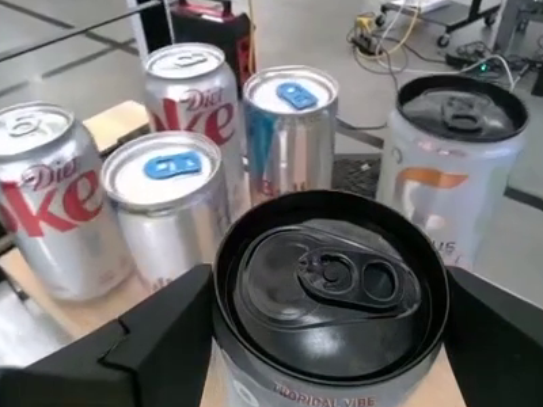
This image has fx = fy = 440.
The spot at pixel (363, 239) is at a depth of 4.6 in.
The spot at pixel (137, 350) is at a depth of 2.6 in.
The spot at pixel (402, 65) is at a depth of 109.0 in.
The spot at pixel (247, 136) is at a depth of 10.1 in.
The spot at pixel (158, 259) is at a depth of 8.0 in.
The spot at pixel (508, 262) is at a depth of 60.0 in.
